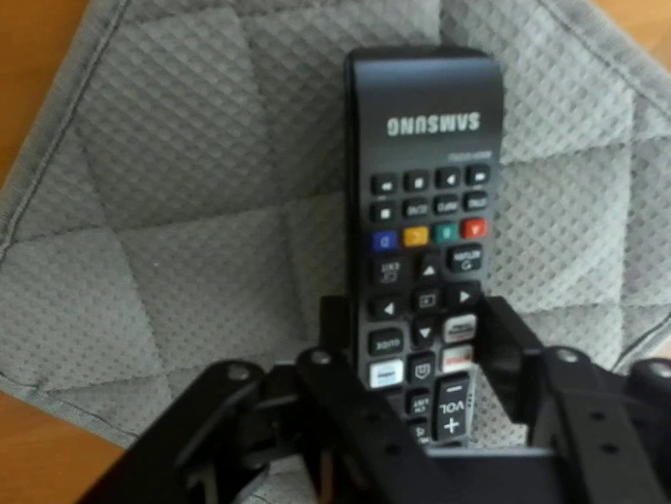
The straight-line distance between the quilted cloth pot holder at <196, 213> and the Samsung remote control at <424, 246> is 0.072 m.
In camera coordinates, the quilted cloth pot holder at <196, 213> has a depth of 0.170 m.
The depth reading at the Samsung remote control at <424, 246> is 0.153 m.
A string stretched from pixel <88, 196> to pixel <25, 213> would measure 0.021 m.
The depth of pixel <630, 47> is 0.156 m.
